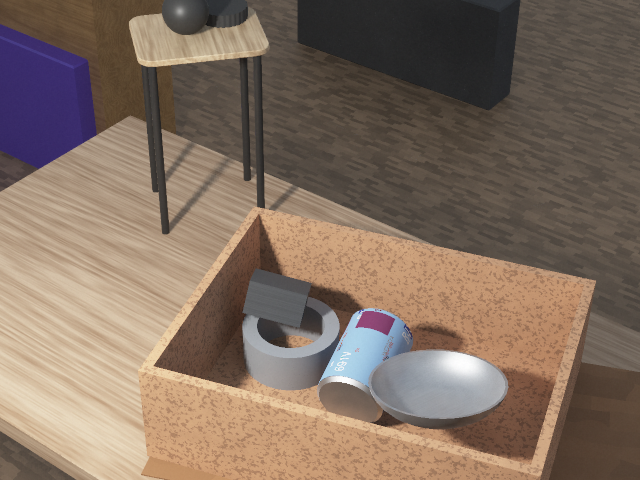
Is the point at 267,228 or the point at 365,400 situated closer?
the point at 365,400

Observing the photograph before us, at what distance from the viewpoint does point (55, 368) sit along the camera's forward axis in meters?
1.371

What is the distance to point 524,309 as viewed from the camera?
4.439ft

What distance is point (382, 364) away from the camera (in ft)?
4.151

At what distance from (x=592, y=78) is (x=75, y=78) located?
1.420 meters

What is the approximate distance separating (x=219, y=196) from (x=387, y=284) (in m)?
0.346

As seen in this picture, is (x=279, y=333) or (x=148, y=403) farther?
(x=279, y=333)

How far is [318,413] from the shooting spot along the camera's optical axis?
114.6 cm

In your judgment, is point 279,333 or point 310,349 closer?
point 310,349

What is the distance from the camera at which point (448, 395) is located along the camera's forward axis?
126.0 centimetres

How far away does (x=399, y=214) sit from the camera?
274.9 centimetres

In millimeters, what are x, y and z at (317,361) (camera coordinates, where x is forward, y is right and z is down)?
(1325, -3, 133)

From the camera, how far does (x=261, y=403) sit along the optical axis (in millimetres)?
1156

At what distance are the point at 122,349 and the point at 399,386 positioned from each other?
1.109ft

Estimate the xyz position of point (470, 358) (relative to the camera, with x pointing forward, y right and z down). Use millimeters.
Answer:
(1278, 159, 125)

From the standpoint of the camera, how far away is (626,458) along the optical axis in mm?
1265

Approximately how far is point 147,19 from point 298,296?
42.5cm
